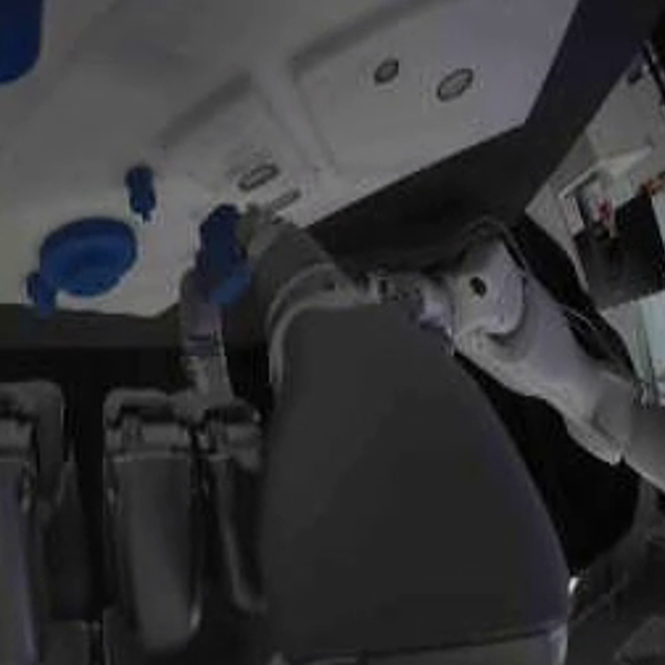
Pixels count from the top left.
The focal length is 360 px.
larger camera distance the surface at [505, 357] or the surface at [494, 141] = surface at [505, 357]
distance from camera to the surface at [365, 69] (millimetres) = 152
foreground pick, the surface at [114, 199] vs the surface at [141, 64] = surface at [141, 64]
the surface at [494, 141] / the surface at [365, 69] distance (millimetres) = 193
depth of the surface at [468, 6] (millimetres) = 134
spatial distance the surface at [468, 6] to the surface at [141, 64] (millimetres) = 141
